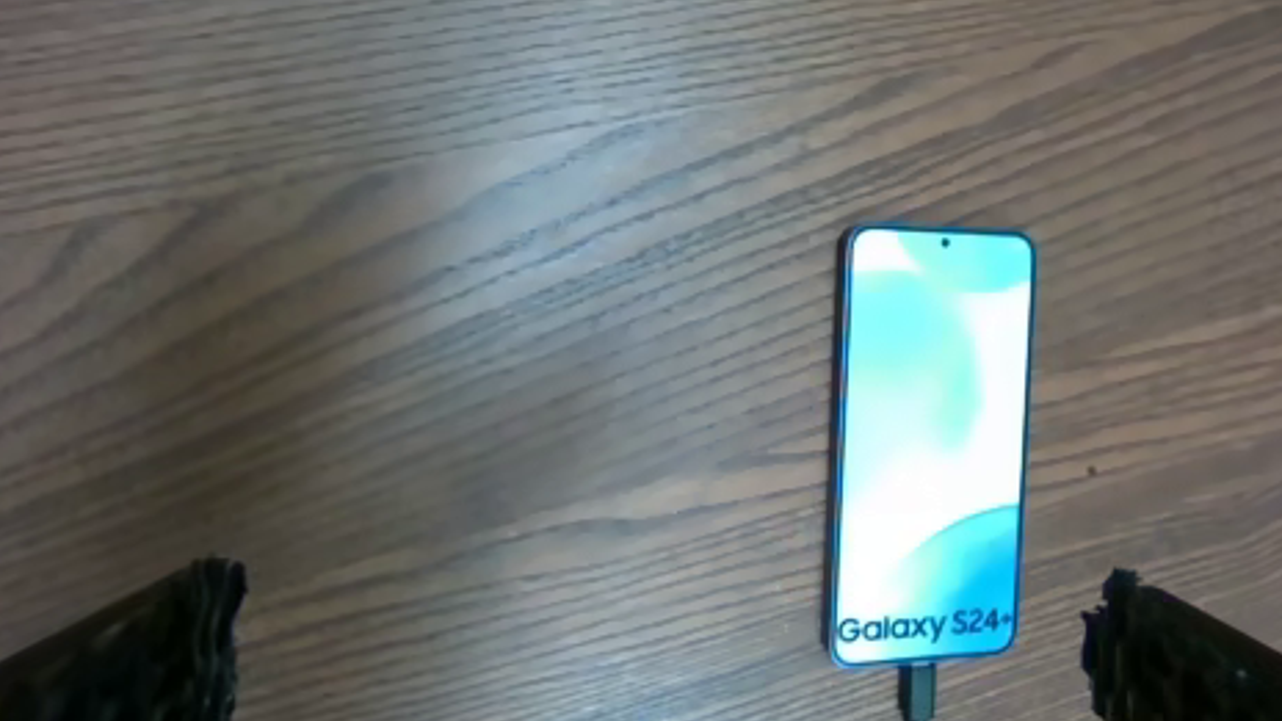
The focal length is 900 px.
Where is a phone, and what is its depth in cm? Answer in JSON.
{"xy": [938, 280], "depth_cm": 32.1}
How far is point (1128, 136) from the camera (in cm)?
34.9
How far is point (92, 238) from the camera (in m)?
0.26
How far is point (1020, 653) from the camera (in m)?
0.35
